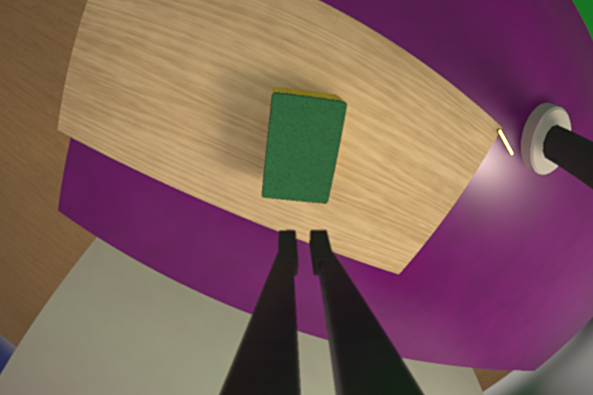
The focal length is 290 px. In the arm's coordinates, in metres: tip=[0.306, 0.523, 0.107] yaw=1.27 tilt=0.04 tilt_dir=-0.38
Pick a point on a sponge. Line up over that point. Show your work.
Sponge: at (302, 145)
Spot straight below the gripper: (292, 150)
Offset right in the image: about 0.007 m
Offset up in the image: about 0.004 m
Image right, in the arm's axes = (cos(yaw), sin(yaw)) = (cos(1.27), sin(1.27)) = (0.296, 0.955)
Image up, in the arm's axes = (-sin(yaw), cos(yaw)) = (-0.955, 0.296)
Move = offset right * image right + offset up * image up = 0.007 * (0.296, 0.955) + 0.004 * (-0.955, 0.296) = (-0.002, 0.008) m
Target = tip + move = (0.306, 0.523) + (-0.002, 0.008) = (0.304, 0.531) m
Distance to move = sqrt((-0.002)^2 + 0.008^2) = 0.008 m
Lined up before moving (within 0.02 m)? 0.008 < 0.02, so yes
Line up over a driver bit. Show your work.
Driver bit: at (504, 141)
Spot straight below the gripper: (292, 150)
Offset right in the image: about 0.246 m
Offset up in the image: about 0.003 m
Image right, in the arm's axes = (cos(yaw), sin(yaw)) = (cos(1.27), sin(1.27)) = (0.296, 0.955)
Image up, in the arm's axes = (-sin(yaw), cos(yaw)) = (-0.955, 0.296)
Move = offset right * image right + offset up * image up = 0.246 * (0.296, 0.955) + 0.003 * (-0.955, 0.296) = (0.070, 0.236) m
Target = tip + move = (0.306, 0.523) + (0.070, 0.236) = (0.376, 0.759) m
Distance to move = sqrt(0.070^2 + 0.236^2) = 0.246 m
Lined up before moving (within 0.02 m)? 0.246 >= 0.02, so no
